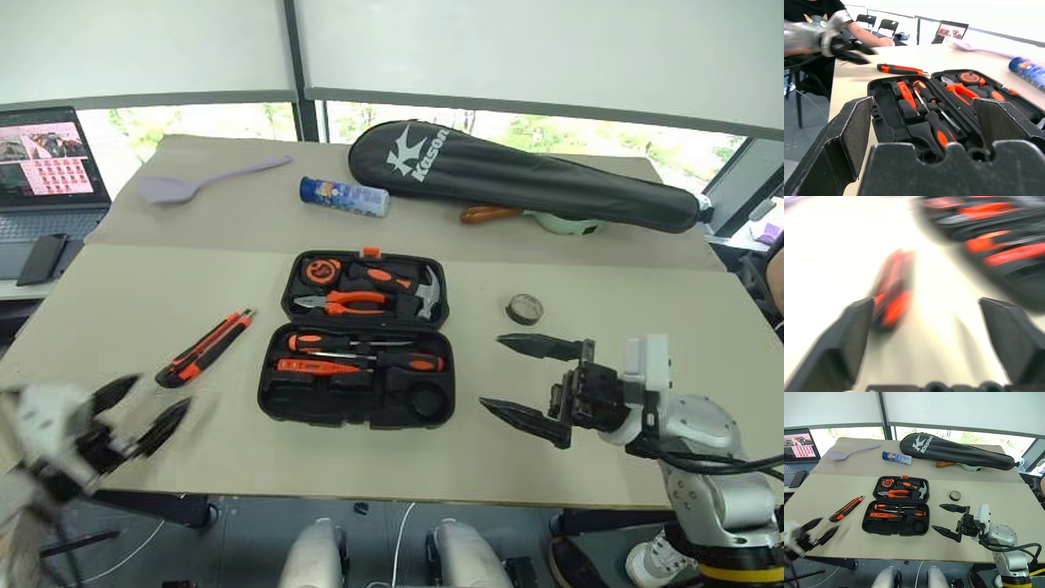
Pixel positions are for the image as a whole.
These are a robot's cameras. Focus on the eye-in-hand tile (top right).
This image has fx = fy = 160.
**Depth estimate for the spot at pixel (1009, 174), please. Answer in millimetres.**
40 mm.

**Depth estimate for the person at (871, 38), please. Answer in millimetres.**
814 mm.

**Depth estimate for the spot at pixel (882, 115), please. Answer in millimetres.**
254 mm.

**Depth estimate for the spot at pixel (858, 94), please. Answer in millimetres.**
358 mm.

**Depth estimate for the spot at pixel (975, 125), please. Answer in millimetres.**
246 mm.

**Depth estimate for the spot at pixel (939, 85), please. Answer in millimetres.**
348 mm.

